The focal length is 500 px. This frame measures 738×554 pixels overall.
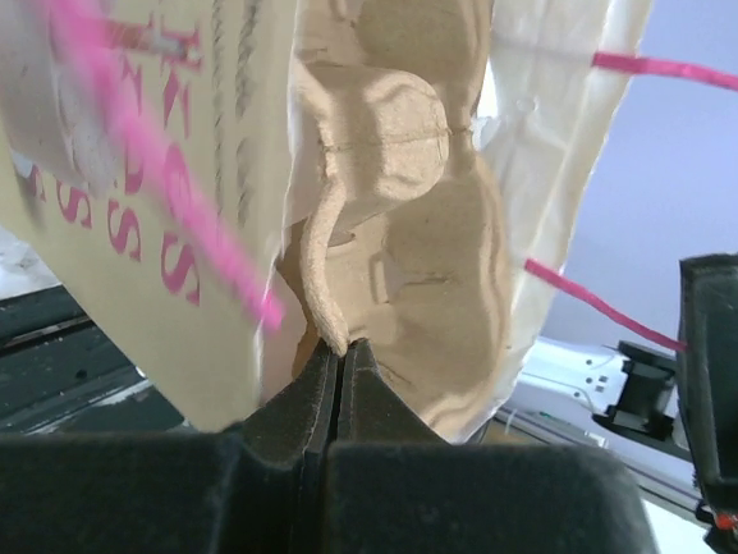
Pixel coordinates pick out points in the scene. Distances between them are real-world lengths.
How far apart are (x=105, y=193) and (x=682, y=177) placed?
2.048 ft

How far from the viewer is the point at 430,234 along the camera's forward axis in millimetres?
189

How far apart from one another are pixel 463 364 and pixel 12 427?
0.30m

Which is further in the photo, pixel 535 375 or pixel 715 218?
pixel 715 218

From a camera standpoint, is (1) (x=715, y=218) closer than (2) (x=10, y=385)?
No

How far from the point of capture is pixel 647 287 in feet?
2.10

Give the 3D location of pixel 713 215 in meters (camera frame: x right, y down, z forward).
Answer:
(0.397, -0.071, 0.575)

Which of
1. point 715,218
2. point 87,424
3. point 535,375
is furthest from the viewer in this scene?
point 715,218

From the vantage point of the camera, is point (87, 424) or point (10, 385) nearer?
point (10, 385)

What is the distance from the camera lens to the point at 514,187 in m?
0.20

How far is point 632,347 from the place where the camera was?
502 millimetres

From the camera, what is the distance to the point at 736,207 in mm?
562

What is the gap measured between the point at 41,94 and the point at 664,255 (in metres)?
0.65

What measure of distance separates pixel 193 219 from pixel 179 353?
0.04m

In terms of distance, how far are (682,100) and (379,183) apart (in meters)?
0.58

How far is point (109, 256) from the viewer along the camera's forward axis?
16.8 cm

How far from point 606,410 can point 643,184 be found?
28.6 cm

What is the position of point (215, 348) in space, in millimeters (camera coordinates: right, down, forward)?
(-42, 19, 135)

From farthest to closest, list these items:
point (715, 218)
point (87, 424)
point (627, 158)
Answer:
point (627, 158) → point (715, 218) → point (87, 424)

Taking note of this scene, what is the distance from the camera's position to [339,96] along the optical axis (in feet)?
0.43

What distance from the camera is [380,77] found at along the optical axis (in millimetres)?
137

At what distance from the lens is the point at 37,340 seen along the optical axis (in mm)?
318

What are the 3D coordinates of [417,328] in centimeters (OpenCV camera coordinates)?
(1.9, 2.0, 19.5)
